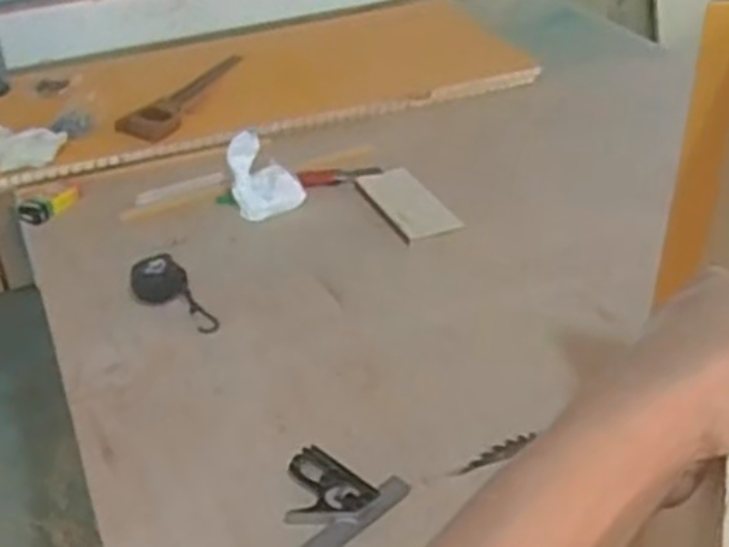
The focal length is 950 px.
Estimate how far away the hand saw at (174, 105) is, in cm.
164.1
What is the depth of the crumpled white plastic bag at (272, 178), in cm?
138.4
